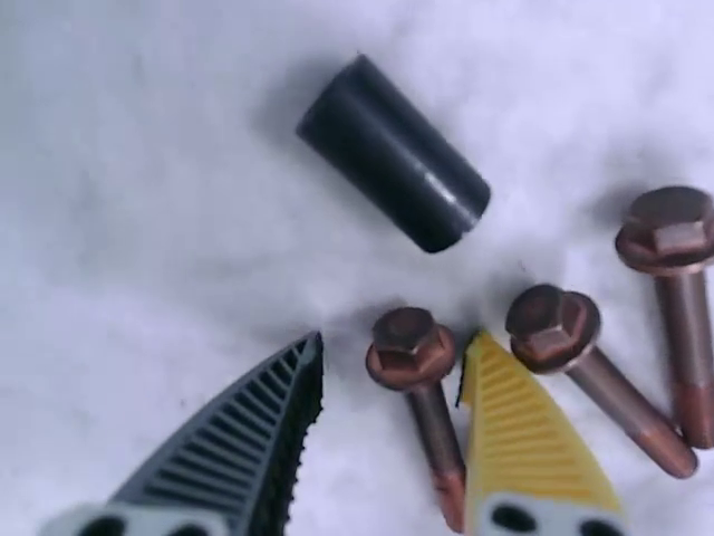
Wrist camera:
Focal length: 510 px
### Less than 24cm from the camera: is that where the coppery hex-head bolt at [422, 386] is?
Yes.

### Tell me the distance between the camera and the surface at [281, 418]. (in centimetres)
Roughly 10cm.

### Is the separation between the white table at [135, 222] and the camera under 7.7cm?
No.

